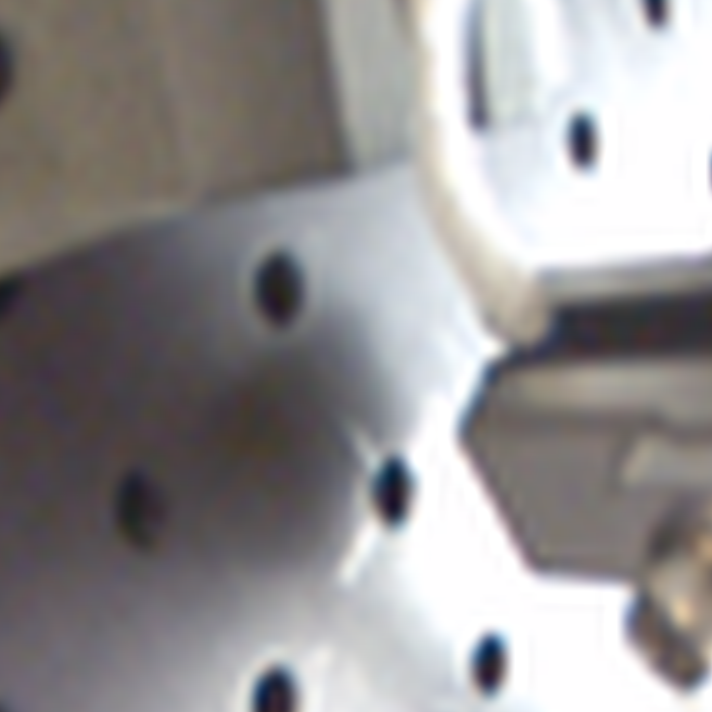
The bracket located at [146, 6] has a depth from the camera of 0.13 m.
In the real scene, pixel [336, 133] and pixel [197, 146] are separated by 0.02 m, point to point.
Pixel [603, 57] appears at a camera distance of 0.18 m.
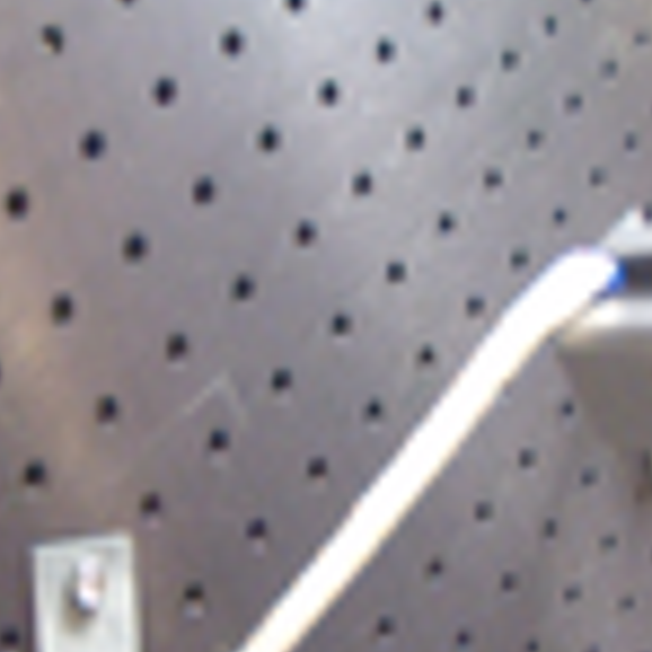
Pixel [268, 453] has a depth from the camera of 0.28 m.
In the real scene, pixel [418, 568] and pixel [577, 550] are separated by 0.08 m, point to point.
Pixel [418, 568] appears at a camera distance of 0.31 m.
